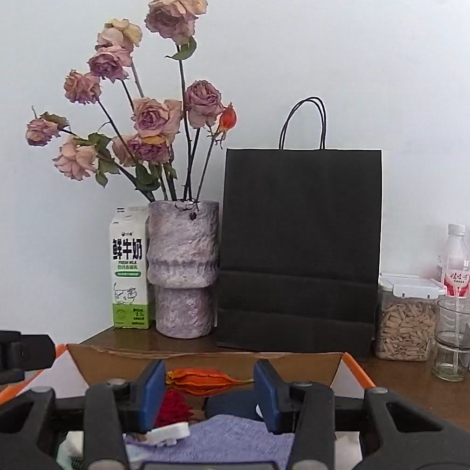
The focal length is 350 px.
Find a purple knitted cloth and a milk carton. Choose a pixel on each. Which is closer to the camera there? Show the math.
Purple knitted cloth: at (233, 439), depth ~ 23.4 cm
Milk carton: at (129, 275), depth ~ 64.3 cm
Depths: 23.4 < 64.3
Closer to the camera: purple knitted cloth
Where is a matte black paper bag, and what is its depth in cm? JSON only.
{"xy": [303, 248], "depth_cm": 51.6}
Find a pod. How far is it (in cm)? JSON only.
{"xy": [205, 378], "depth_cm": 37.3}
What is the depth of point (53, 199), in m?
0.79
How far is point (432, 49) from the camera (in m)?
0.45
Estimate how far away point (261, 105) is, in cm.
58.7
